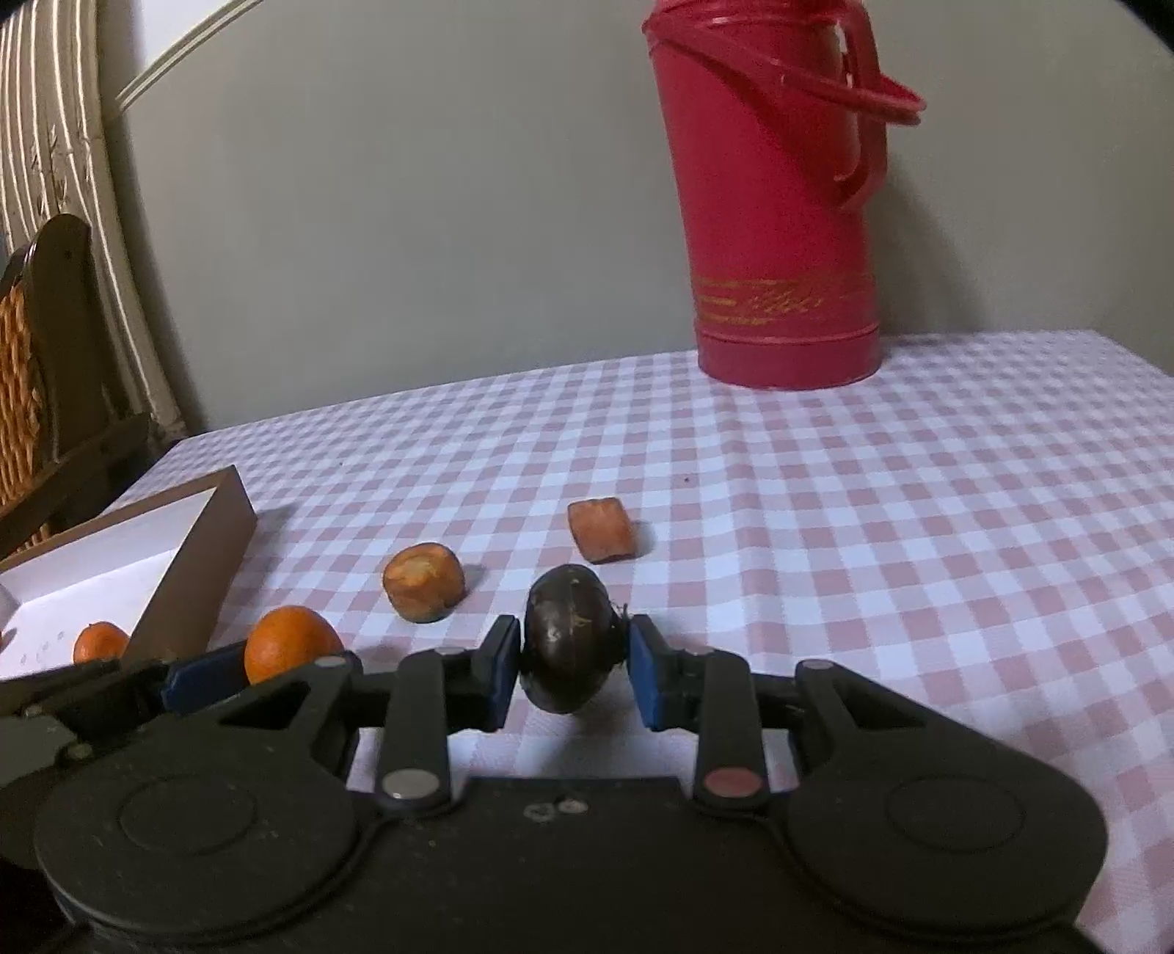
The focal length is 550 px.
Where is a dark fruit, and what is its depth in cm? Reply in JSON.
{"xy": [572, 630], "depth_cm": 12.7}
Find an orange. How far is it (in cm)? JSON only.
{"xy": [291, 637], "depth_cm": 15.4}
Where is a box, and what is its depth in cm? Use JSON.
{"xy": [152, 568], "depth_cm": 30.3}
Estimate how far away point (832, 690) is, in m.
0.079
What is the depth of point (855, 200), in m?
0.278
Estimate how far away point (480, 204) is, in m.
0.454
